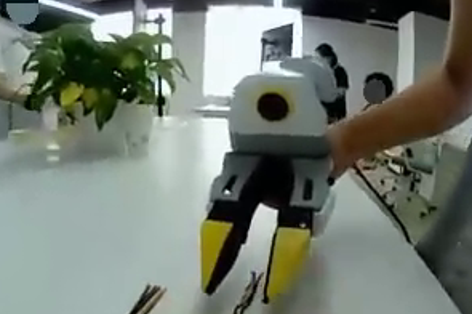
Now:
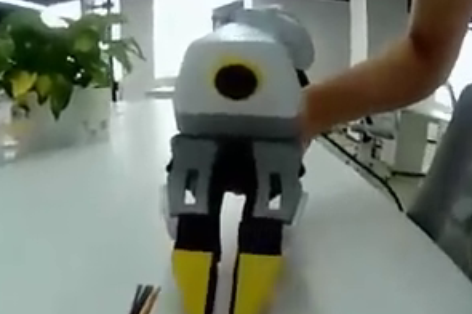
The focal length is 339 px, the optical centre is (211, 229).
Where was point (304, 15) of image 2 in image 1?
[354, 43]
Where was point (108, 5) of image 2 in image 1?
[159, 21]
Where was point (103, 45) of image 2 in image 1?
[149, 63]
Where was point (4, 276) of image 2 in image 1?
[35, 265]
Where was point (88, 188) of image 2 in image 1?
[122, 197]
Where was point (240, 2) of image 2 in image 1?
[290, 26]
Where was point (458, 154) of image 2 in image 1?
[466, 191]
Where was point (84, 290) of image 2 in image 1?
[102, 284]
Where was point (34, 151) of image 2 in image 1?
[77, 157]
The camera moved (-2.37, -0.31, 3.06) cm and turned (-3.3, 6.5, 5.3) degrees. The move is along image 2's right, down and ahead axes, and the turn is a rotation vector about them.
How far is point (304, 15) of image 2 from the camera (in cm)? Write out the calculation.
Match in image 1: (354, 43)
Lens distortion: too large to triangulate
Estimated depth ≈ 444.7 cm
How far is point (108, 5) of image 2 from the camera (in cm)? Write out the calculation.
Match in image 1: (159, 21)
Lens distortion: too large to triangulate
Estimated depth ≈ 176.8 cm
